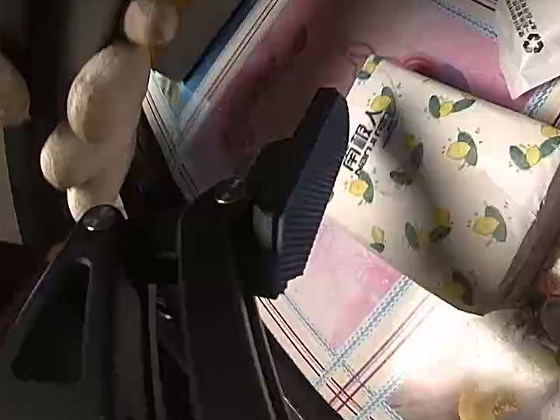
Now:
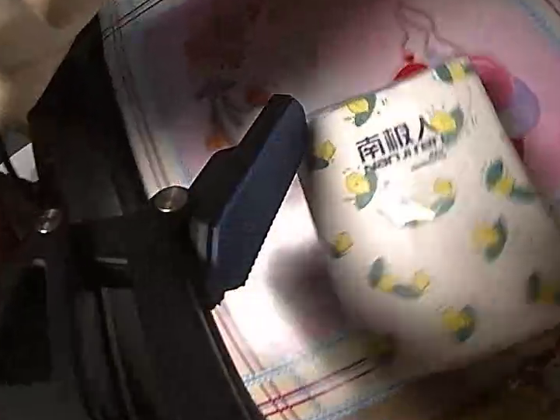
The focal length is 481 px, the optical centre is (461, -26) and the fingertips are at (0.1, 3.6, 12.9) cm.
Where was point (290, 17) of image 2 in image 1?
[279, 91]
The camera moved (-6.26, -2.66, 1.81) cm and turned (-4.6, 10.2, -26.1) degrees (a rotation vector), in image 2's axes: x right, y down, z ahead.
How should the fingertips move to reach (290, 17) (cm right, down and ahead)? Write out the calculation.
Match in image 1: (279, 91)
Lens distortion: too large to triangulate
Estimated depth ≈ 15.9 cm
Right of the camera ≈ -5.9 cm
Down from the camera ≈ 1.5 cm
From the fingertips = (right, down, depth) - fingertips = (-5.9, 1.5, 15.9) - (0.1, 3.6, 12.9) = (-6.0, -2.1, 3.0) cm
Would the fingertips close on that exact spot? no
